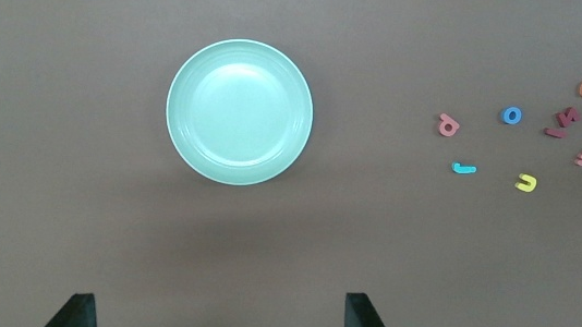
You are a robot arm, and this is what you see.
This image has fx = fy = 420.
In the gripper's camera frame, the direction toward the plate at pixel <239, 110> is up.
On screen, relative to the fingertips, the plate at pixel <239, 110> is higher.
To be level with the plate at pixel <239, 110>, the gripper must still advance 43.2 centimetres.
